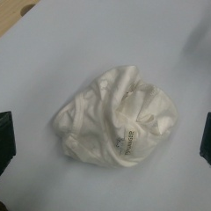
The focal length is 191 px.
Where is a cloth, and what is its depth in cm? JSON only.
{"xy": [115, 116], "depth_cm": 21.0}
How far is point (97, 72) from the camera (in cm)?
34.3
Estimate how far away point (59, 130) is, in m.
0.26
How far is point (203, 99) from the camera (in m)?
0.33
